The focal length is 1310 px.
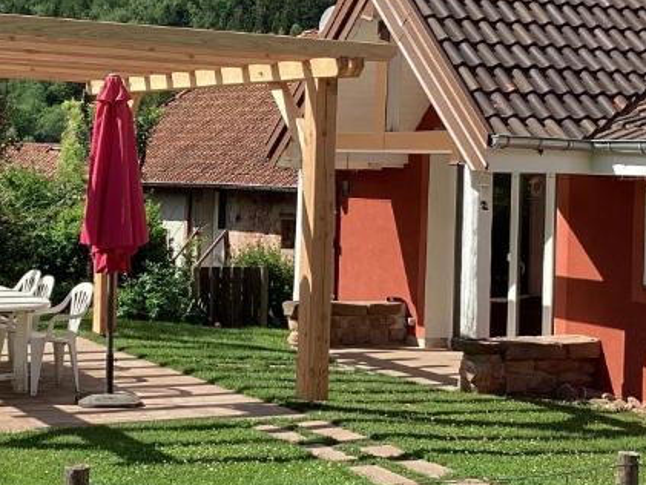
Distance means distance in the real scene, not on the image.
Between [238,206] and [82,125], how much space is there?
11794mm

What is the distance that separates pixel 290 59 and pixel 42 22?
8.53 feet

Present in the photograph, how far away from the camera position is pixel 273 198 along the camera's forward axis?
107ft

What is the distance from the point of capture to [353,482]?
834 centimetres

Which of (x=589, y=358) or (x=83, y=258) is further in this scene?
(x=83, y=258)

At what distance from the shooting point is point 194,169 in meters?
35.0

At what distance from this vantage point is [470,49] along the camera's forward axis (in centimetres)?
1294

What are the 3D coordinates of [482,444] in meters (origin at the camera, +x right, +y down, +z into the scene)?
(1.16, 1.47, 9.81)

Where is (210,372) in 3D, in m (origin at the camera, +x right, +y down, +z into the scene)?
(-1.12, 1.28, 13.06)

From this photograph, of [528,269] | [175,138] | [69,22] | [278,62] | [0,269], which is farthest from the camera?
[175,138]

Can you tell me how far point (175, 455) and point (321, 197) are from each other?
3.23m

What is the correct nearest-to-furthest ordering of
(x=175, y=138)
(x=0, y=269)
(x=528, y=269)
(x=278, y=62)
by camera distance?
(x=278, y=62), (x=528, y=269), (x=0, y=269), (x=175, y=138)

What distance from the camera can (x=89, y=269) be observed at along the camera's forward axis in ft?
63.8

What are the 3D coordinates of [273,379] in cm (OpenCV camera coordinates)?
(-48, 132, 1269)

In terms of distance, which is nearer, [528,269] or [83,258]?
[528,269]

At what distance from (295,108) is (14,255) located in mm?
5919

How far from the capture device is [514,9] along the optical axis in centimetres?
1395

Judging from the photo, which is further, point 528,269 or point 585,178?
point 528,269

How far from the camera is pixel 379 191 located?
56.0 ft

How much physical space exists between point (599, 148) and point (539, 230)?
323 centimetres

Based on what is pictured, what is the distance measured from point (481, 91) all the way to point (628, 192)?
1.66 metres

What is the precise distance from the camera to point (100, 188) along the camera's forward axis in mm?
10947

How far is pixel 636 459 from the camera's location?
14.2 feet
